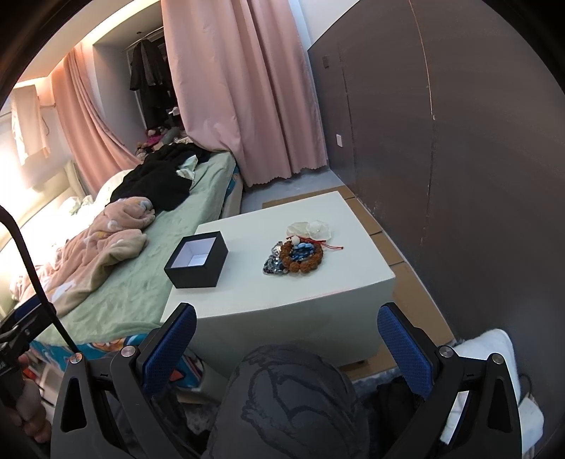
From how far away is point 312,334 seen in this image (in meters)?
0.396

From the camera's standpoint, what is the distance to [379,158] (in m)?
0.951

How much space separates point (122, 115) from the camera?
5.351ft

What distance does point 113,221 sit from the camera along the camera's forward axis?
0.606 metres

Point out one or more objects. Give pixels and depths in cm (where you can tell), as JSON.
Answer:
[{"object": "table", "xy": [282, 293], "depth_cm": 36.3}, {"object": "brown bead bracelet", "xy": [305, 263]}]

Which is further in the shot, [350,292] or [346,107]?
[346,107]

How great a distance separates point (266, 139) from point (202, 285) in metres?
1.556

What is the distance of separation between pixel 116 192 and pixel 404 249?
1.728 m

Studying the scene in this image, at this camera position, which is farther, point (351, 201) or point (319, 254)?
point (351, 201)

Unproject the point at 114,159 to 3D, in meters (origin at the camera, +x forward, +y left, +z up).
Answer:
(1.566, 1.722, 0.843)

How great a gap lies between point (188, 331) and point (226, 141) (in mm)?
1702

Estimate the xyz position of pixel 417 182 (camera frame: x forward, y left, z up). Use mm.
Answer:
(683, -495, 224)

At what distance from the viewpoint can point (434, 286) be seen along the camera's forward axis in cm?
70.0

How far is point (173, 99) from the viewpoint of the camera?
1.883 meters

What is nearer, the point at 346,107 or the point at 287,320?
the point at 287,320

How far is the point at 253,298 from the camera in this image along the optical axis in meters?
0.369

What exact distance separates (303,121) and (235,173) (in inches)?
28.75

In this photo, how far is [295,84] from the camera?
143.2 cm
